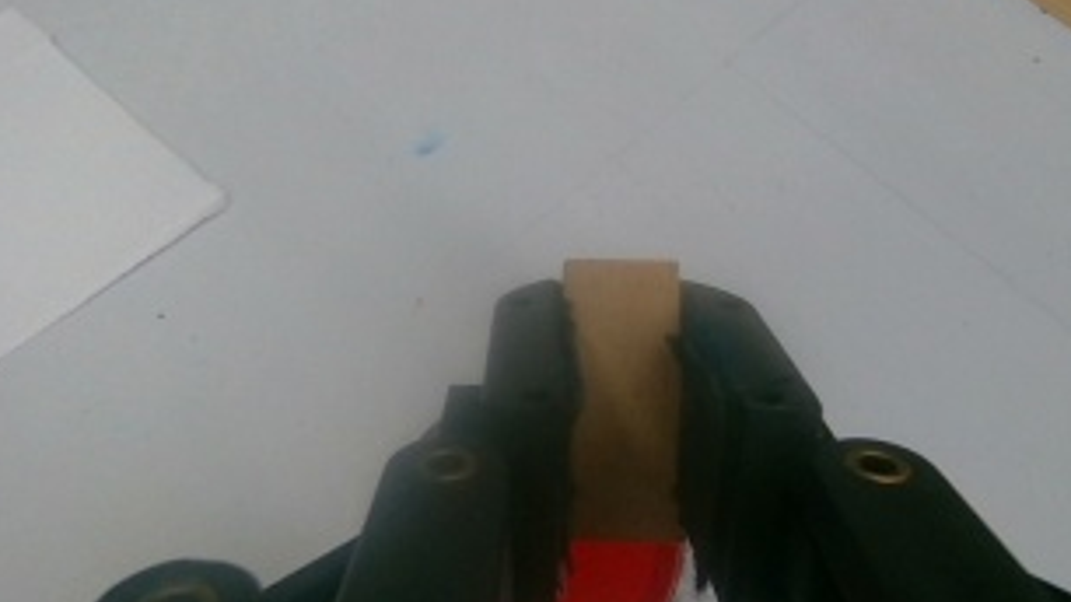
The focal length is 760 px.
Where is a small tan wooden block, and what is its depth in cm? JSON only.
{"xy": [621, 292], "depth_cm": 10.1}
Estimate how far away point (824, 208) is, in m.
0.277
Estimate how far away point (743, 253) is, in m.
0.262
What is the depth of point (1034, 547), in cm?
23.4
